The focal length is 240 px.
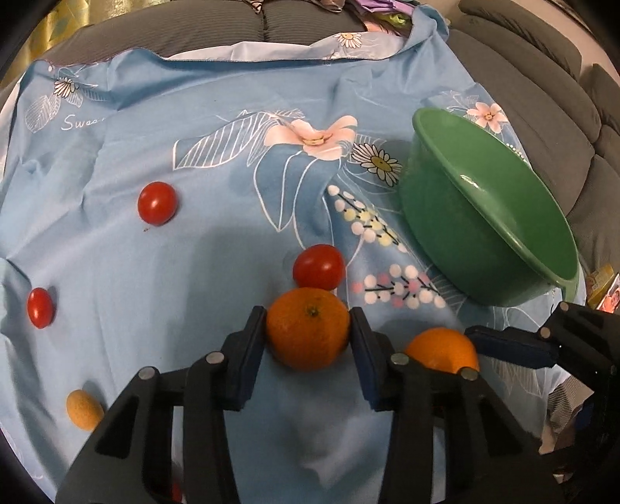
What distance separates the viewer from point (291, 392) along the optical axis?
0.361ft

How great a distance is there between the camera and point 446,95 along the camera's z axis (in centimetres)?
44.0

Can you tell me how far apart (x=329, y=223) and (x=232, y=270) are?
69 mm

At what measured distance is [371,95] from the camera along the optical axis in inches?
13.87

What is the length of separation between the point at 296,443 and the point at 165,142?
10.32 inches

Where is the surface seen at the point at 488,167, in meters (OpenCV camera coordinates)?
(0.216, -0.104, 0.215)

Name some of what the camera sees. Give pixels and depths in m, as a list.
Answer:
- green bowl [446,217]: 0.128 m
- blue floral cloth [155,252]: 0.138 m

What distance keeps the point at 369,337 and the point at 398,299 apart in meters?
0.05

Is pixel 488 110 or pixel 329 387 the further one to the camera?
pixel 488 110

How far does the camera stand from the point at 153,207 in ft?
0.44

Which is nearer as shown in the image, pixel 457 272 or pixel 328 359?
pixel 328 359

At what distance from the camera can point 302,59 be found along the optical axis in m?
0.36

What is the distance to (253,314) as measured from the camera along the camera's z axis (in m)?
0.11

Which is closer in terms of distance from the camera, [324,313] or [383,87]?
[324,313]

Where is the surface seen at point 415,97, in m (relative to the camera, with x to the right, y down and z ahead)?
(0.256, -0.383, 0.451)

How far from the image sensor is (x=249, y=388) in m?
0.07

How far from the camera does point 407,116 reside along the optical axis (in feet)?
1.14

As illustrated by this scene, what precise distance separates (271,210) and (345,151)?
0.239ft
